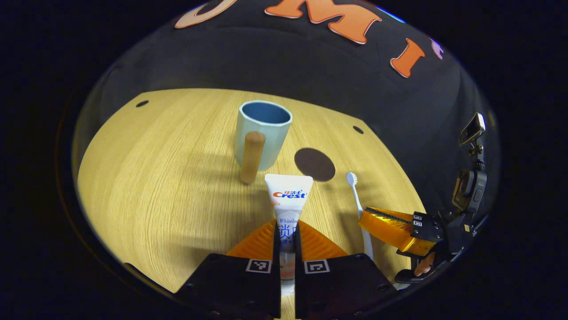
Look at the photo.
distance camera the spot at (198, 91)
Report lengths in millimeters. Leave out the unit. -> 400
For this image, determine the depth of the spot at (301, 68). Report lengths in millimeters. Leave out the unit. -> 399
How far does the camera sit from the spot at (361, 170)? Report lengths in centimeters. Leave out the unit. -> 35.0
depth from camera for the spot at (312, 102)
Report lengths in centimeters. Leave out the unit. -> 54.4
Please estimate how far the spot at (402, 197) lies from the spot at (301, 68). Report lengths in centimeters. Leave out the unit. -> 61.0
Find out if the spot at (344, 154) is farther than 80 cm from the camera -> No.
